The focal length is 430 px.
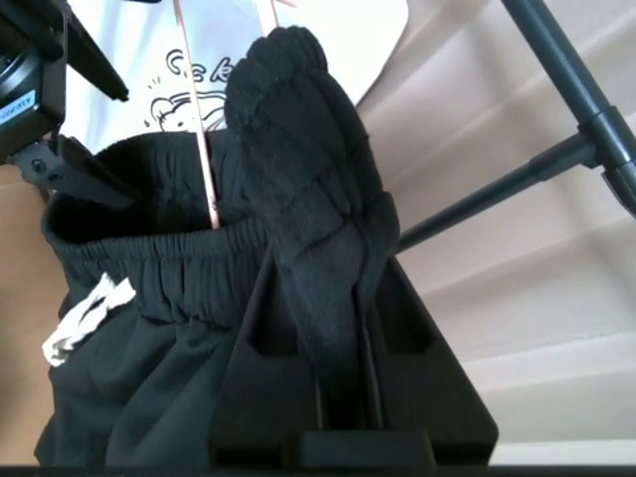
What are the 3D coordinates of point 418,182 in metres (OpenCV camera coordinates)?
(0.174, -0.099, 0.759)

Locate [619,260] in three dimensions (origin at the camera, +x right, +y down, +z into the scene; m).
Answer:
(0.385, 0.028, 0.565)

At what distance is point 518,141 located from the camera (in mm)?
604

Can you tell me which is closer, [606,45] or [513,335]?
[606,45]

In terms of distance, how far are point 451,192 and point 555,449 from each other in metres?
0.464

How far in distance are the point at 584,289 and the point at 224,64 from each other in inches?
23.25

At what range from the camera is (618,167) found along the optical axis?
32.9cm

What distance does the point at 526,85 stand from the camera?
580mm

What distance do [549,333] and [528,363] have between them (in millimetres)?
74

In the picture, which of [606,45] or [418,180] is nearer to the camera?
[606,45]

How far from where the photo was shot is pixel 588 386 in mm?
650

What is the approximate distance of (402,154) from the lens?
0.757 m

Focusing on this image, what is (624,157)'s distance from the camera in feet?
1.073

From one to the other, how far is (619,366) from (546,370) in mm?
103

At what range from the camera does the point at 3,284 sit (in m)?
1.047

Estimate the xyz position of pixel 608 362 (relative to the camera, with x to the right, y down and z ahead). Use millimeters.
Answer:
(407, 174, 618)

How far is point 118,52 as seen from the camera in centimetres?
57.7

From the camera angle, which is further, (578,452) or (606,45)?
(578,452)

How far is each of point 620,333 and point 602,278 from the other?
0.079 meters

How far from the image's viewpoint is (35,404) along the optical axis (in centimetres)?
99.5

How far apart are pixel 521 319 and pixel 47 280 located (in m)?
1.145
